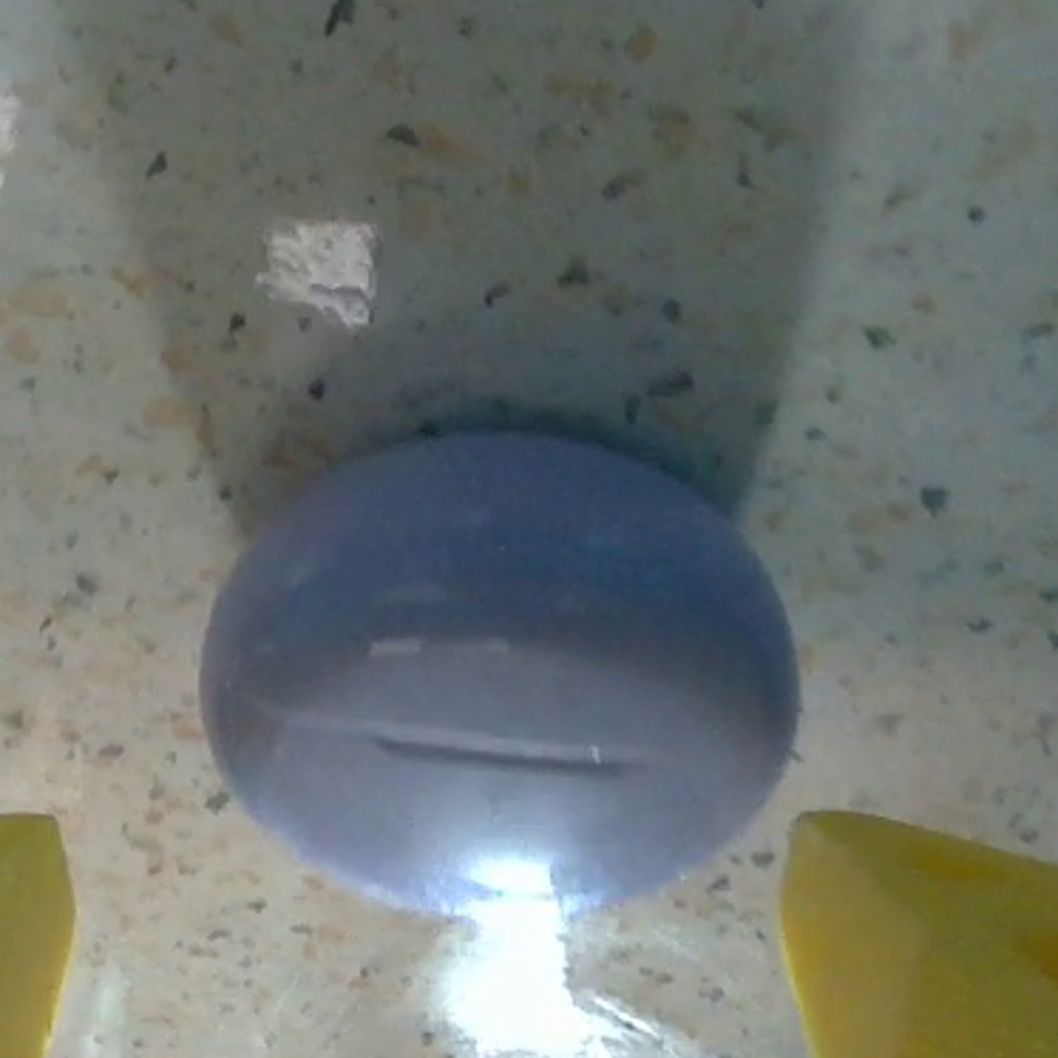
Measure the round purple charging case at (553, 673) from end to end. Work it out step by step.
Physical span ≈ 4.6 cm
Edge pixels: (202, 673), (795, 673)
Span in pixels = 795 − 202 = 593 px
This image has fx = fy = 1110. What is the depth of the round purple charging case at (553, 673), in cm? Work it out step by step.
Distance = focal length × physical span / span in pixels = 1110 × 4.6 / 593 = 8.6 cm
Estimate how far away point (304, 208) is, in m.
0.080
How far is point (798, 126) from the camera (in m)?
0.075
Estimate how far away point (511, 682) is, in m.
0.080
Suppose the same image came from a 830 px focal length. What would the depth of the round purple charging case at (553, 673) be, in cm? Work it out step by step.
Distance = focal length × physical span / span in pixels = 830 × 4.6 / 593 = 6.4 cm
